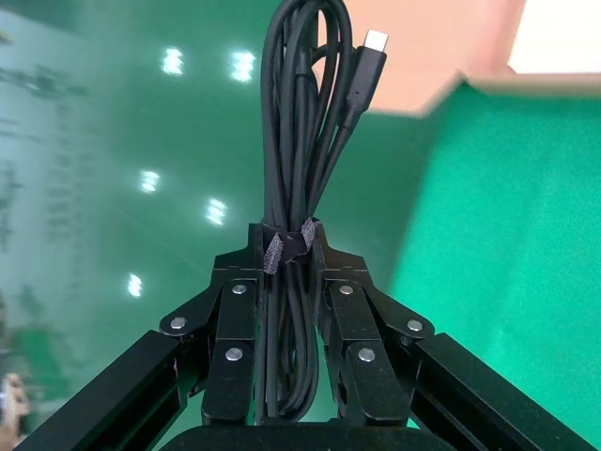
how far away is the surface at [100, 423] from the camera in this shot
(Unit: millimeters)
Roughly 74 mm.
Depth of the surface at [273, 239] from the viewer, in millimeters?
Maybe 148 mm.
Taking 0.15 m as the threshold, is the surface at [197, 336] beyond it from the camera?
No.
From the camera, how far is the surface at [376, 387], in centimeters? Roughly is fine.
Depth: 9 cm.
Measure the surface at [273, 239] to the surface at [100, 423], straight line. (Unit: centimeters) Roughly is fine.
They're about 9 cm apart.
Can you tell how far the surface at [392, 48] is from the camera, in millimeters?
Its depth is about 444 mm.
